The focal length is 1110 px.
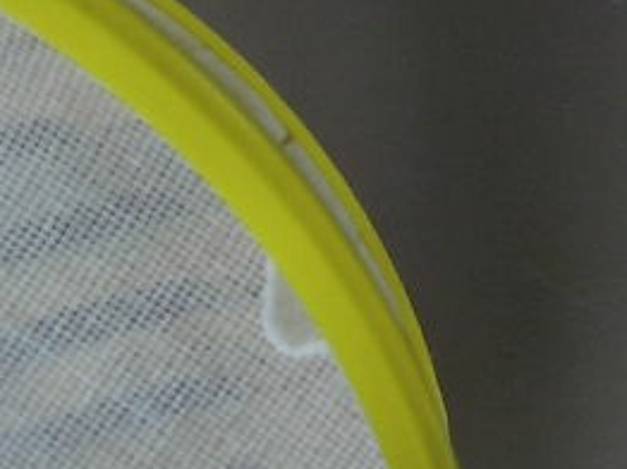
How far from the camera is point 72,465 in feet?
0.559

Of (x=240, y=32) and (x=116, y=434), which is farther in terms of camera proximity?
(x=240, y=32)

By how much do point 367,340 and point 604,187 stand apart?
236mm

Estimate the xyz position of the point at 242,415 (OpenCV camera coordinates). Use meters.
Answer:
(-0.010, 0.026, 0.159)

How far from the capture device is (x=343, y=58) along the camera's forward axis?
1.118 ft

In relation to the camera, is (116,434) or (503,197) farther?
(503,197)

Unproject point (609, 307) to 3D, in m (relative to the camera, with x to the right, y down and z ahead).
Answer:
(0.091, 0.023, 0.341)

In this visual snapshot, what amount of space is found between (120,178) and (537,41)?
0.213m

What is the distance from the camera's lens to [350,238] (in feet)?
0.400

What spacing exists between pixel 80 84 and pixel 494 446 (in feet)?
0.756

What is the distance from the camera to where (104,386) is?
166mm

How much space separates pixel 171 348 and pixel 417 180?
0.191 metres

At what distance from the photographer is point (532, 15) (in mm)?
337

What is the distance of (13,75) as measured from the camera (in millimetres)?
152

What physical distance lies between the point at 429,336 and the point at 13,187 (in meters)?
0.204

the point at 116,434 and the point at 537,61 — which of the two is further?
the point at 537,61

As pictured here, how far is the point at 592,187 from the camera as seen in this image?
0.339 m

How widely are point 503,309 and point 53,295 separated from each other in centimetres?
20.4

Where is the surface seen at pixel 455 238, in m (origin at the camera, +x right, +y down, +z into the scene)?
(0.044, 0.001, 0.342)

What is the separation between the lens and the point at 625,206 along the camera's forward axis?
0.339 m

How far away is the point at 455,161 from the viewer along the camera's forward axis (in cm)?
34.1
